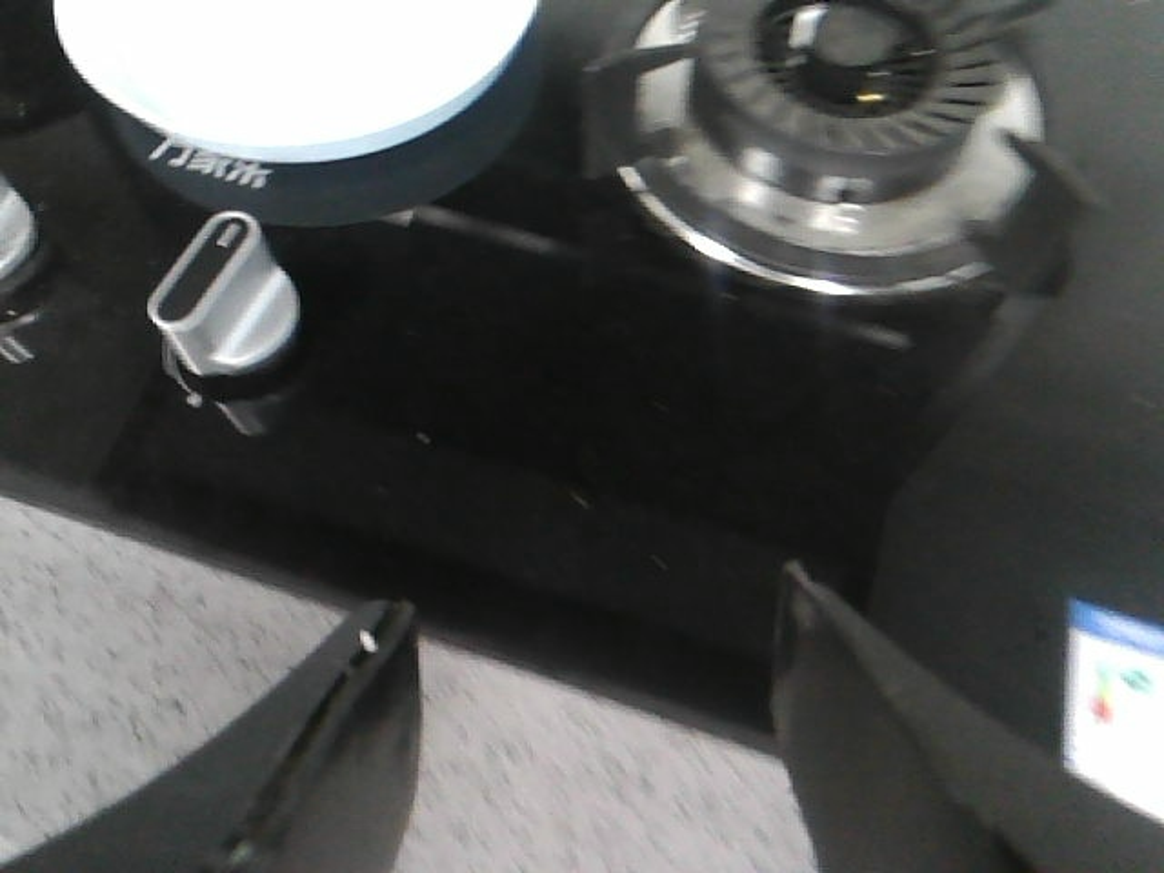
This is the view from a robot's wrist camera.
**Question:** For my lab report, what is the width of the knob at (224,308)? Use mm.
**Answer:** 41 mm

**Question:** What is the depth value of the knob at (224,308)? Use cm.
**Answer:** 27.1 cm

